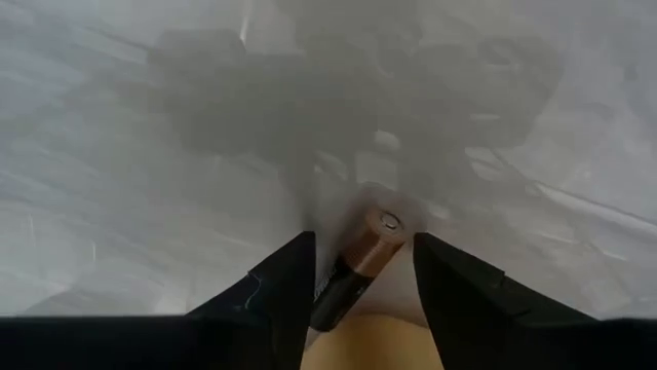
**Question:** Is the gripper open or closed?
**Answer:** The gripper is open, with a gap between its two fingers.

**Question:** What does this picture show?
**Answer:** A black two-fingered gripper is positioned around a copper-and-black cylindrical battery on a shiny grey surface, with a rounded tan shape at the bottom edge.

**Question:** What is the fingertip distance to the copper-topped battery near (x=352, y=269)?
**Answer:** 10 mm

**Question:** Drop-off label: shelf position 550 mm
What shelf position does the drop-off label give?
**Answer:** The label gives a shelf position of 550 mm.

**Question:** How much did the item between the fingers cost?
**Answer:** The photo can't show that.

